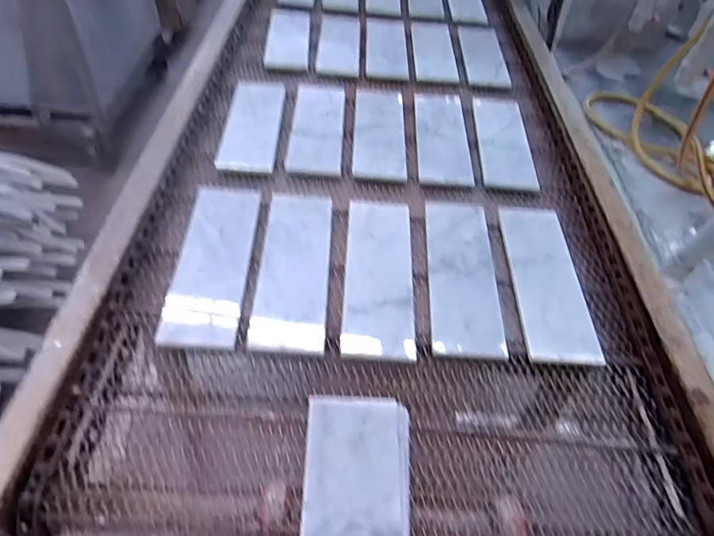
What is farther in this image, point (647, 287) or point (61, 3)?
point (61, 3)

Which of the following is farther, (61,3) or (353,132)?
(61,3)

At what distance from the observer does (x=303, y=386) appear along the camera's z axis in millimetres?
690

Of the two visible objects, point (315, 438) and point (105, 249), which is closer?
point (315, 438)

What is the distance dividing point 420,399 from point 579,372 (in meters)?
0.238

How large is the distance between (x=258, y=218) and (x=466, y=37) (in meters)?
1.056

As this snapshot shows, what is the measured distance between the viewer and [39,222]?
159.6 centimetres

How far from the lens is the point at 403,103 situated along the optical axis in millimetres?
1236

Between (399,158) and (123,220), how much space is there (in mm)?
544

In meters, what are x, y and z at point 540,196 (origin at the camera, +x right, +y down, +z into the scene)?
(0.372, -0.144, 1.047)

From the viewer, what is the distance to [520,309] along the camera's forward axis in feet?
2.664

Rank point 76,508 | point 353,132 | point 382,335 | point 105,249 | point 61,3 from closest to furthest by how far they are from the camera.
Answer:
1. point 76,508
2. point 382,335
3. point 105,249
4. point 353,132
5. point 61,3

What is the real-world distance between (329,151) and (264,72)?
1.220ft

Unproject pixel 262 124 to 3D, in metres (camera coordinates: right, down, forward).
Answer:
(-0.202, -0.308, 1.102)

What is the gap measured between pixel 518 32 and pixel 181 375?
164.0 cm

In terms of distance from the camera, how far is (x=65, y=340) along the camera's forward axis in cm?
69.5

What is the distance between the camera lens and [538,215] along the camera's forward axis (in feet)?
3.231

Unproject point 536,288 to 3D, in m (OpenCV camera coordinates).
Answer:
(0.288, 0.033, 0.830)

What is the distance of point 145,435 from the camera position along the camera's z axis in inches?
25.05

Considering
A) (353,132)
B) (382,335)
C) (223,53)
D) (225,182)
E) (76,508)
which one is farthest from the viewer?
(223,53)

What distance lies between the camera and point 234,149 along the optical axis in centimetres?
102.9

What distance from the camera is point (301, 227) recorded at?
2.872 feet

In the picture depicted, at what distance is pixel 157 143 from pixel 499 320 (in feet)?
2.430
